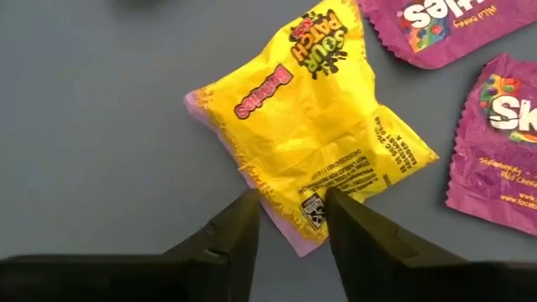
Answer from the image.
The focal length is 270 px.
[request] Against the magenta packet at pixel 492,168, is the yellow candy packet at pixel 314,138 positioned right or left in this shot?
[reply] Left
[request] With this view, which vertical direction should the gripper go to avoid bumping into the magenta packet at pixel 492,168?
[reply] Down
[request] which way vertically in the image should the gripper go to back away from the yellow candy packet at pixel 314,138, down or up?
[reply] Down
